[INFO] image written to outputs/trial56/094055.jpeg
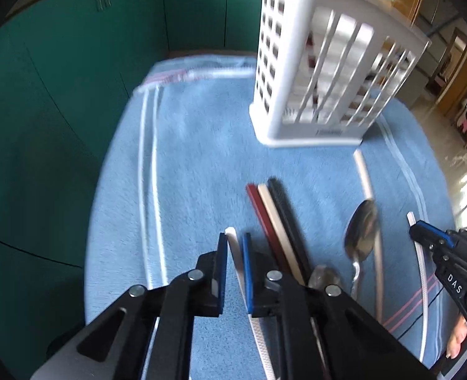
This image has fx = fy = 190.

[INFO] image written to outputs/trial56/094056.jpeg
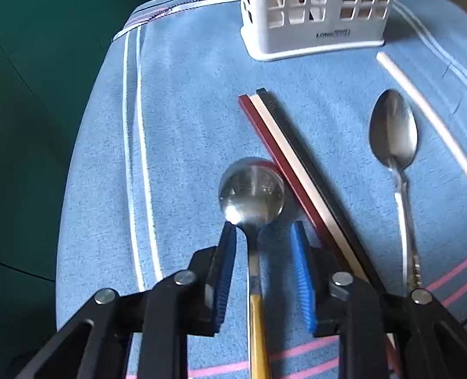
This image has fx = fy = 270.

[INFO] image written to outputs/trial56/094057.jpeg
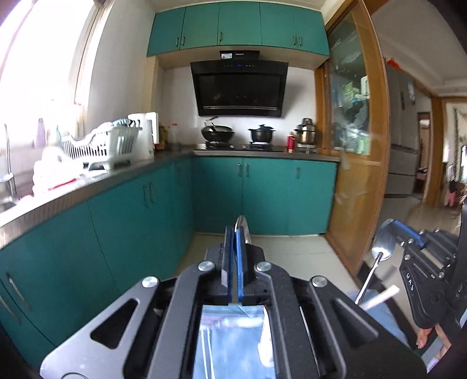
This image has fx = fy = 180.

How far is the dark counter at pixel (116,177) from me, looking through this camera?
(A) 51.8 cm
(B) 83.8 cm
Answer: (A)
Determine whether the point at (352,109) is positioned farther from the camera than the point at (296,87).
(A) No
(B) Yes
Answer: (A)
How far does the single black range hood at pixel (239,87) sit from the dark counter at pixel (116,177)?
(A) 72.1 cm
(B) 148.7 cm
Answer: (B)
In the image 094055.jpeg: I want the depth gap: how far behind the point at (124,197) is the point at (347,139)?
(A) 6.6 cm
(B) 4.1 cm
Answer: (B)
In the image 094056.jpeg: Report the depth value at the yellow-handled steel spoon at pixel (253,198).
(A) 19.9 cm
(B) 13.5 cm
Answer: (B)
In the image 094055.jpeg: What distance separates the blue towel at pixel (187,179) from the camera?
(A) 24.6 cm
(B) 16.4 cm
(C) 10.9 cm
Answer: (B)
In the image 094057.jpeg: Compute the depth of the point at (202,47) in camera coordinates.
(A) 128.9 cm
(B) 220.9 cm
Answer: (A)
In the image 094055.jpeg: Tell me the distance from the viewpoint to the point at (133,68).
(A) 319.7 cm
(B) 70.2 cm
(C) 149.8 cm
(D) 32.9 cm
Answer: (B)
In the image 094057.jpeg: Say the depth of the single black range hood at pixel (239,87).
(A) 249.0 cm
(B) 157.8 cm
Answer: (B)
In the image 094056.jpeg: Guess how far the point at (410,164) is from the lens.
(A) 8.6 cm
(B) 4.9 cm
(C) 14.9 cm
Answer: (C)
